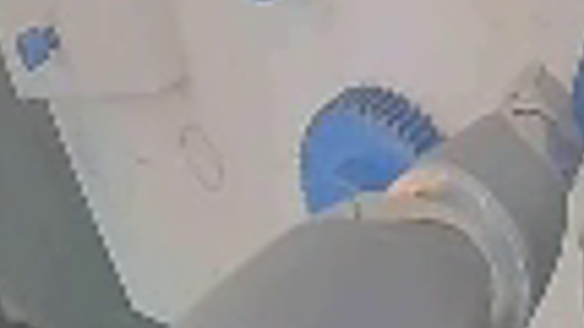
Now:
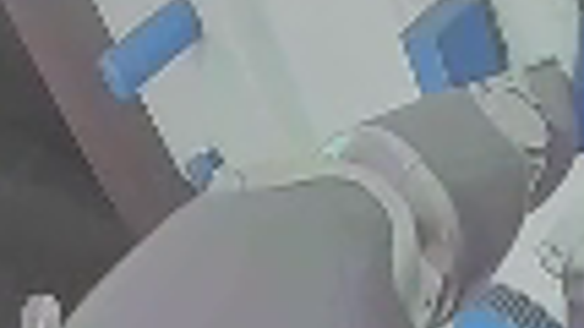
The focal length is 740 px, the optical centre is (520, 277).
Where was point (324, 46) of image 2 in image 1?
out of view
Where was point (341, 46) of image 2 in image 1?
out of view
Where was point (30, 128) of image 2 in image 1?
out of view
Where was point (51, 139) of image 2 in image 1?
out of view
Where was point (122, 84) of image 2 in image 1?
out of view
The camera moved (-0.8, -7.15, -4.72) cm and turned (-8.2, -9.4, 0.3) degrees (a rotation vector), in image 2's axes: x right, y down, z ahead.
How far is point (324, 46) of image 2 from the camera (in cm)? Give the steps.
In image 1: out of view, so can't triangulate
Depth by eye ≈ 22.9 cm
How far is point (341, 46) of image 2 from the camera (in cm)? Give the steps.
In image 1: out of view, so can't triangulate
Depth by eye ≈ 22.1 cm
